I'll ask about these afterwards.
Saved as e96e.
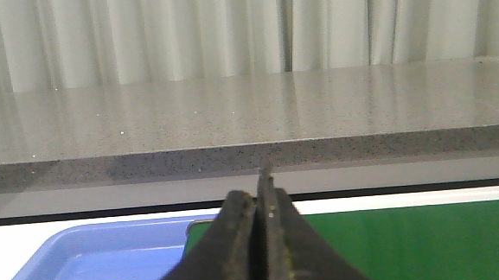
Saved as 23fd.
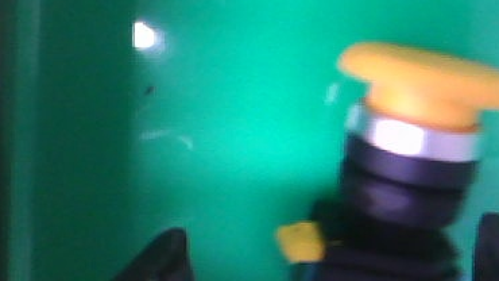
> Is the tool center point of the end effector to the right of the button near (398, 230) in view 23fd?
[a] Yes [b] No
[b]
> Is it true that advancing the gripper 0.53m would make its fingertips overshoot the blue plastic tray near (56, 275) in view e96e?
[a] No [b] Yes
[b]
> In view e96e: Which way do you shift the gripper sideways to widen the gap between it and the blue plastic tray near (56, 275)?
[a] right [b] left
[a]
